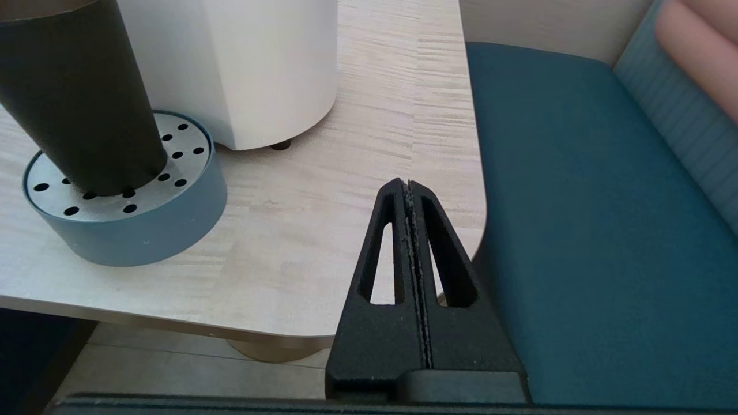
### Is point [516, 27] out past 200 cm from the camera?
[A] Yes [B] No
[B]

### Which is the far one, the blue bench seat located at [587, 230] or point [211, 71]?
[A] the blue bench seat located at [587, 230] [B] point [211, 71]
[A]

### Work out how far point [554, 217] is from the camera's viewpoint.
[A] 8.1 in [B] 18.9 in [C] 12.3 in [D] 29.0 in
[D]

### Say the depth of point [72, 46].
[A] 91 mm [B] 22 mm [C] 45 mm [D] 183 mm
[D]

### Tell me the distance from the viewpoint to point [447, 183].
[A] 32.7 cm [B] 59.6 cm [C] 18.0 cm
[A]

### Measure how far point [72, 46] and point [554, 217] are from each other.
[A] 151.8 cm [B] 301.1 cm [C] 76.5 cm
[C]

